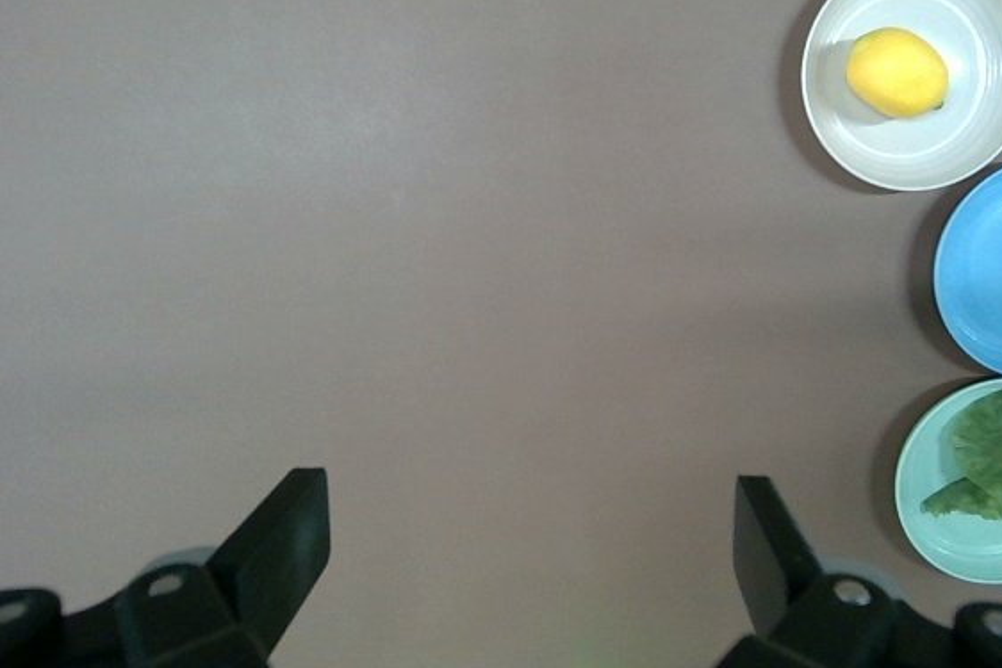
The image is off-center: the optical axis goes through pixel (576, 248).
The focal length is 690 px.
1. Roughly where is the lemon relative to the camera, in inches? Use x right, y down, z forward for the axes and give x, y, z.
(9.7, -5.3, 21.0)
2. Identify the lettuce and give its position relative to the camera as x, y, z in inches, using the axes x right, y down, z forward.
(14.8, 7.4, 24.7)
